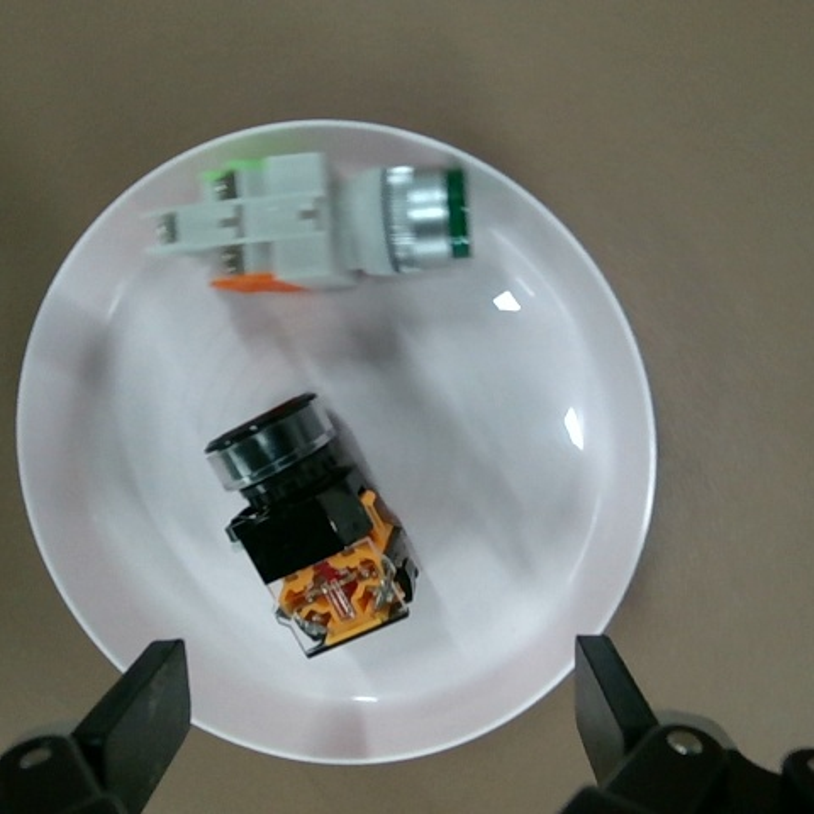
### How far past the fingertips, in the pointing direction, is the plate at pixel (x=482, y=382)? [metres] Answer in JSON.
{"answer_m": 0.038}

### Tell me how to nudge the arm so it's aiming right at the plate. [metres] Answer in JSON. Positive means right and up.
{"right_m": 0.028, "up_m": 0.064}

